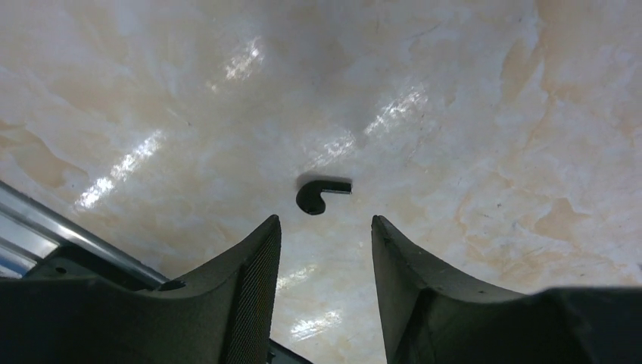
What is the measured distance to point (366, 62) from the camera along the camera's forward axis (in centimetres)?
14.3

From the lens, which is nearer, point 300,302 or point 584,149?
point 584,149

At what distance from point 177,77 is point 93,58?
0.035 metres

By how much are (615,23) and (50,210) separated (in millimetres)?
303

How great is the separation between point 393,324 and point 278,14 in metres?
0.122

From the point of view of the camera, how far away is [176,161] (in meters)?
0.173

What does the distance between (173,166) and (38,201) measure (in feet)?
0.294

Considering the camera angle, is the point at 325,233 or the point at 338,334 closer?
the point at 325,233

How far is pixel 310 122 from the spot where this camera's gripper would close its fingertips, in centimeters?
5.0

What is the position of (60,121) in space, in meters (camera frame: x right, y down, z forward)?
(-0.130, -0.030, 0.158)

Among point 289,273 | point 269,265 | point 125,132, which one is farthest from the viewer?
point 289,273

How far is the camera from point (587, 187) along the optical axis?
0.189m

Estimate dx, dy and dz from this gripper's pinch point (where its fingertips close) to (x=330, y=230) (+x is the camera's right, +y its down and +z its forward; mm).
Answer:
(3, 11, 57)

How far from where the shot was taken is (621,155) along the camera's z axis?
0.175 meters

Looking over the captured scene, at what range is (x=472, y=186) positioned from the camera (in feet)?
0.614

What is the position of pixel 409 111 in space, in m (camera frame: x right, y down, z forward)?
(0.040, -0.034, 0.158)

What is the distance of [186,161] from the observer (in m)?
0.173

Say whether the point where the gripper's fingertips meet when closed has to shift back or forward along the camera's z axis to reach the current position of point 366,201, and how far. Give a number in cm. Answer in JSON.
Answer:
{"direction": "forward", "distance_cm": 4.3}

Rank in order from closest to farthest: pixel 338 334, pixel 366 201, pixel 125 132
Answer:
pixel 125 132, pixel 366 201, pixel 338 334

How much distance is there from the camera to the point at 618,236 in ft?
0.704

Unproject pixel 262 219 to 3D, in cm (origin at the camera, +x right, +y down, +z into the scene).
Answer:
(-3.9, 2.3, 20.0)

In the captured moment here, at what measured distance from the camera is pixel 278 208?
19.5 centimetres

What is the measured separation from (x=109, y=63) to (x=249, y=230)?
115 mm

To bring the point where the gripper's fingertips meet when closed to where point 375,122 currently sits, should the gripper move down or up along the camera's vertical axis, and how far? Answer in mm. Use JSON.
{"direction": "up", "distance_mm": 49}

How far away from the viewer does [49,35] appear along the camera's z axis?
0.134 meters

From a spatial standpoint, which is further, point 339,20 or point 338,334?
point 338,334

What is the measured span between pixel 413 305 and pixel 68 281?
6.7cm
